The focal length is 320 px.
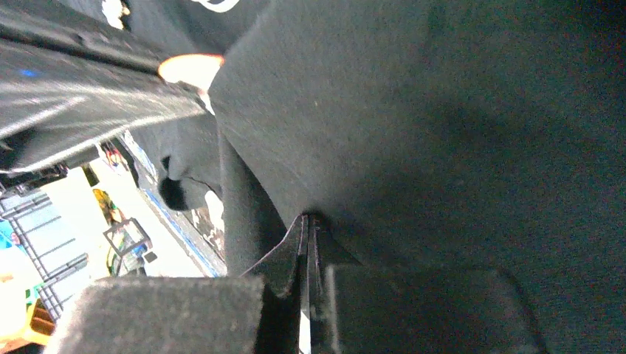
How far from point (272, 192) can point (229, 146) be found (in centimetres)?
3.1

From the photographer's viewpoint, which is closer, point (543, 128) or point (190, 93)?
point (543, 128)

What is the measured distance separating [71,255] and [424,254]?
8.940 feet

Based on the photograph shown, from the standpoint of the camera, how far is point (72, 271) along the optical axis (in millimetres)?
2120

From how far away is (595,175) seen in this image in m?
0.066

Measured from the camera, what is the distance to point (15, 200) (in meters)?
2.338

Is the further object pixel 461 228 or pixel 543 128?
pixel 461 228

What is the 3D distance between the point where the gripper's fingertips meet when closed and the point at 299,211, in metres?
0.007

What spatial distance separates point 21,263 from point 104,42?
2.837m

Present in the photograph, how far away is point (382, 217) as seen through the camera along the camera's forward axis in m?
0.113

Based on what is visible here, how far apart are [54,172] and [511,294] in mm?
543

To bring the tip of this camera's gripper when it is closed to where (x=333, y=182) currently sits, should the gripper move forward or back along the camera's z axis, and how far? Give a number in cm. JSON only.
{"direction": "back", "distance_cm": 2.9}

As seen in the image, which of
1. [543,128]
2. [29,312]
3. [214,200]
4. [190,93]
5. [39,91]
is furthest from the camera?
[29,312]

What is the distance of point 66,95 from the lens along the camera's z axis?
0.094 meters

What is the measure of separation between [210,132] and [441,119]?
0.515 feet

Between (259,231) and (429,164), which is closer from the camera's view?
(429,164)

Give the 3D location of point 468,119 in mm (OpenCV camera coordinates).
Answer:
(37, -15, 77)

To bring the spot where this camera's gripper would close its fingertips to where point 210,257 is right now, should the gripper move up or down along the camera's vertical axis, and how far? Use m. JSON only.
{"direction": "down", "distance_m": 0.076}

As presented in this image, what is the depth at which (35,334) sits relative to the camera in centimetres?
184.3

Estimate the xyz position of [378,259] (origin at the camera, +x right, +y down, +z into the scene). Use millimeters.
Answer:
(26, 31, 127)

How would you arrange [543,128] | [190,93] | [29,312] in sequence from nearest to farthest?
[543,128]
[190,93]
[29,312]

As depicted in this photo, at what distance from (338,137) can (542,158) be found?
5.6 centimetres

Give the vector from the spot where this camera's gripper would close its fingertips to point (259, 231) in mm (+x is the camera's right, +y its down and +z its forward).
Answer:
(-27, 9, 22)

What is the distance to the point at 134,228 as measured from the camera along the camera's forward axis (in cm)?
75.3

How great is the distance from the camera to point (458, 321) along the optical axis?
0.031 m

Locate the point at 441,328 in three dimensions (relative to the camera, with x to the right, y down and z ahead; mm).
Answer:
(12, 14, 30)

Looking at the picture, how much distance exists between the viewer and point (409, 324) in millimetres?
31
